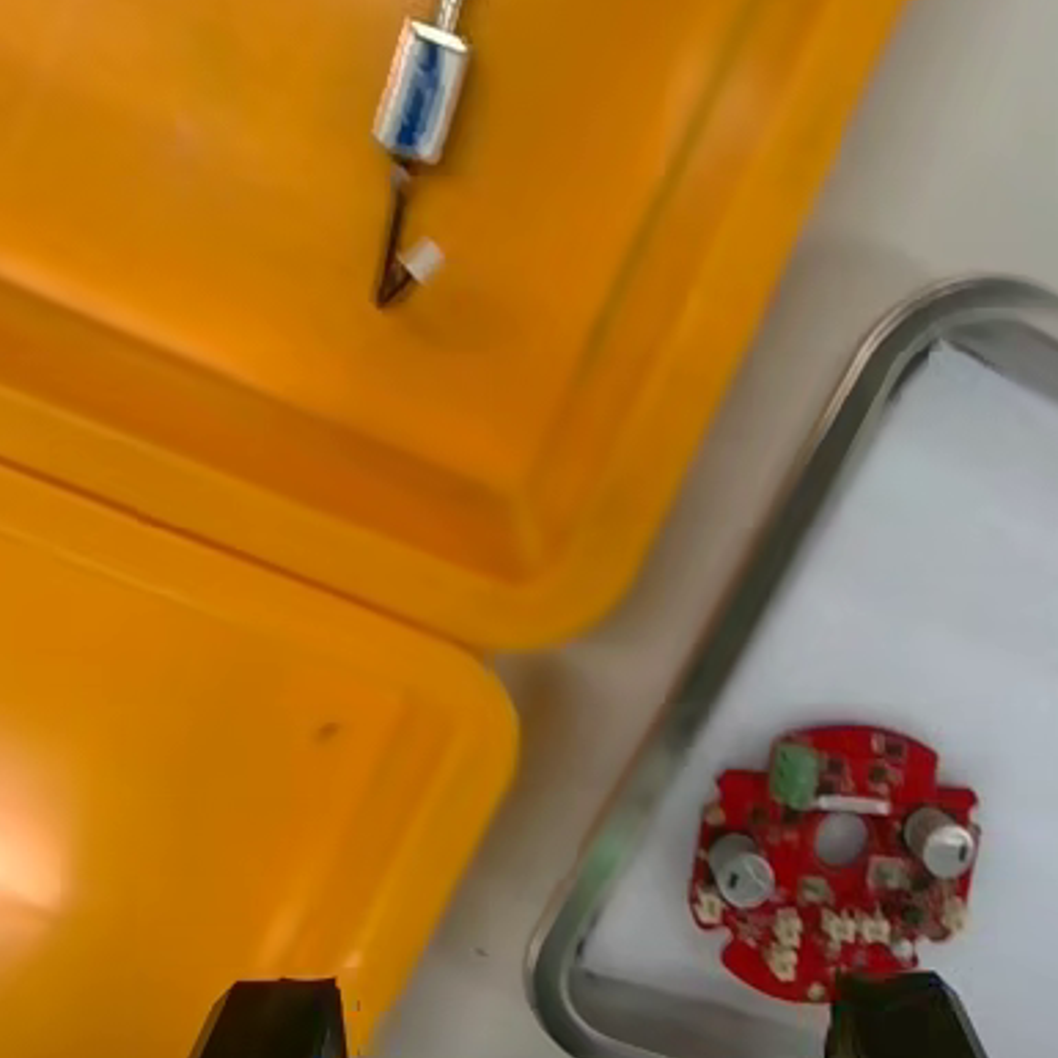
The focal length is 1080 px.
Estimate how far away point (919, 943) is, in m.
0.357
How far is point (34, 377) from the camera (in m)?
0.230
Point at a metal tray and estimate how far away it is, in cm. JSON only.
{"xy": [737, 589], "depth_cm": 28.9}
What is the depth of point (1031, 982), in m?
0.367
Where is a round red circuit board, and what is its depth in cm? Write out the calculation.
Location: (834, 897)
Edges: (813, 1008), (853, 727)
Size in pixels = sqrt((853 - 813)**2 + (1008 - 727)**2) = 284 px
Real size ~ 9.1 cm
Depth = focal length * real size / size in pixels = 1080 * 9.1 / 284 = 34.6 cm
